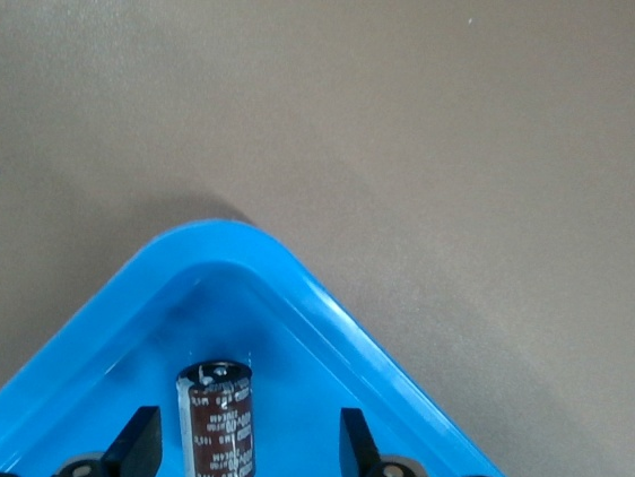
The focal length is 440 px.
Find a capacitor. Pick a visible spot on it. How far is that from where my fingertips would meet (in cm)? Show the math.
Where the fingertips would meet: at (249, 441), depth ≈ 16.4 cm
Capacitor: at (216, 430), depth ≈ 16.4 cm
Ahead = object depth - fingertip depth = 16.4 - 16.4 = 0.0 cm
Right of the fingertips ≈ -1.2 cm
Down from the fingertips ≈ -0.5 cm
Total distance = √(ahead² + right² + down²) = √(0.0² + (-1.2)² + (-0.5)²) = 1.3 cm
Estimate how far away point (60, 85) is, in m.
0.165
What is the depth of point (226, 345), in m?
0.188
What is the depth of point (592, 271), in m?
0.193
